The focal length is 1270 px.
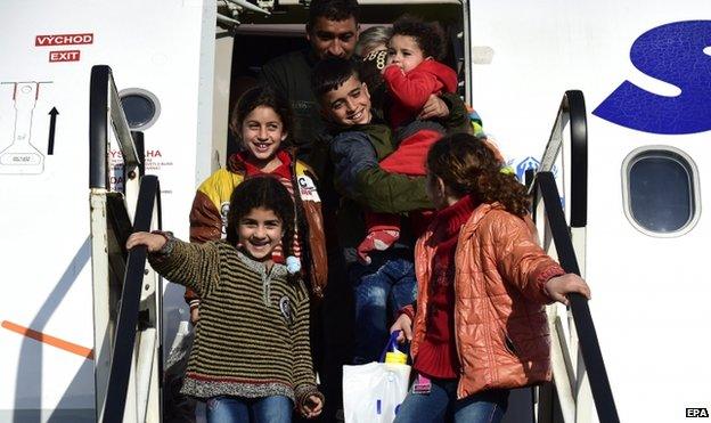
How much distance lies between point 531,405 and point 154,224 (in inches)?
78.3

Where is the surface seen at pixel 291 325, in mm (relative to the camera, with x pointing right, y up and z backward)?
(-280, -495, -5523)

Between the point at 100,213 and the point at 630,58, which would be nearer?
the point at 100,213

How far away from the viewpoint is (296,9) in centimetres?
837

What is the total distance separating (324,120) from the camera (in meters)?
6.66

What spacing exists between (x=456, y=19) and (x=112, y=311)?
3640mm

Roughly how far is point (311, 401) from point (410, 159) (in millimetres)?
1348

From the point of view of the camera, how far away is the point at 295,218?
585cm

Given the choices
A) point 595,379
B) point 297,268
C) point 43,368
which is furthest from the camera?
point 43,368

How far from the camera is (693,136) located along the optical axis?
23.9ft

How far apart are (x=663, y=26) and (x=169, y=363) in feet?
11.5

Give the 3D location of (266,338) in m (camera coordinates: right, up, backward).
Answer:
(-0.38, -0.53, -5.36)

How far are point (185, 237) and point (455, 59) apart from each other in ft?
8.09

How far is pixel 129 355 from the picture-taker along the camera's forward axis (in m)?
4.80

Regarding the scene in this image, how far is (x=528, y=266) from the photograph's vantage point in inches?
191

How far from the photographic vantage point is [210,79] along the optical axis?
7594mm

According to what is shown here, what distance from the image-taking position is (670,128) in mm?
7305

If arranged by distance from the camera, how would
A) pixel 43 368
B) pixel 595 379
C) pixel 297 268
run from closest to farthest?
1. pixel 595 379
2. pixel 297 268
3. pixel 43 368

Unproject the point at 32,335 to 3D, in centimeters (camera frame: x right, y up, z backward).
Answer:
(-176, -68, -695)

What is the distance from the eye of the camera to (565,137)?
7367 millimetres

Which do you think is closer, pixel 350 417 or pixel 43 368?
pixel 350 417

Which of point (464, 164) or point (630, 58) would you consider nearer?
point (464, 164)

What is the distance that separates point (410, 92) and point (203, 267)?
4.80 feet
